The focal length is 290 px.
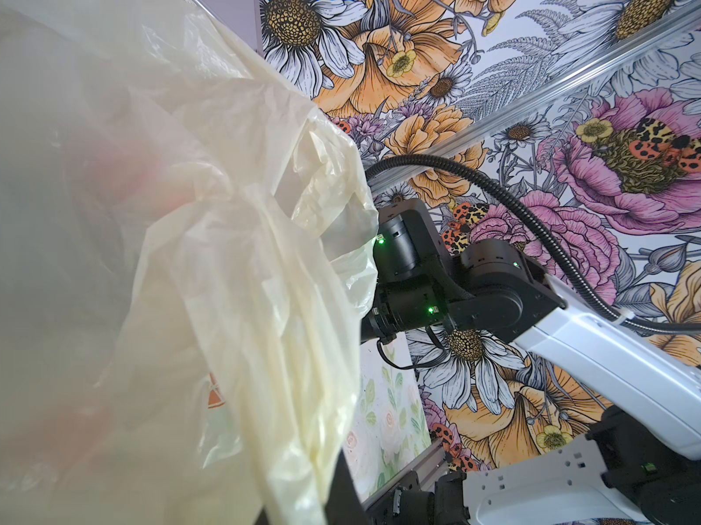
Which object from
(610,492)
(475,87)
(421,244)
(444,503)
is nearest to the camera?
(421,244)

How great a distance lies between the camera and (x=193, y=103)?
12.3cm

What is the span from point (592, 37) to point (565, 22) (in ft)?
0.34

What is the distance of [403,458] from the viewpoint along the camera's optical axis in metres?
0.63

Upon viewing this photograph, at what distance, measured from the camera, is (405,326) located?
1.064 ft

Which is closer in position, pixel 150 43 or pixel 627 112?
pixel 150 43

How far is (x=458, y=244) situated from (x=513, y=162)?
0.811 ft

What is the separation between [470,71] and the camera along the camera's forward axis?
72.9cm

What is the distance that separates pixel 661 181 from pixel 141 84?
0.95m

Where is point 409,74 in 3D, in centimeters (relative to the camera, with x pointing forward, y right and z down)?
(69.0, 13.0, -40.7)

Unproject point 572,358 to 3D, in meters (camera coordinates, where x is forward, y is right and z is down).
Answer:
(0.299, 0.198, 0.081)

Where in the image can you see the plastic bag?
(176, 272)

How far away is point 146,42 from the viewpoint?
11.9 centimetres

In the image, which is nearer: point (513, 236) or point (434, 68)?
point (434, 68)

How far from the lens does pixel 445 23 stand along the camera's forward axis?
1.989 feet

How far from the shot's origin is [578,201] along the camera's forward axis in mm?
776

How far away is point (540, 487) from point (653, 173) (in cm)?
68.6

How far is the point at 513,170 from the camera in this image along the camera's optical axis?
2.817 ft
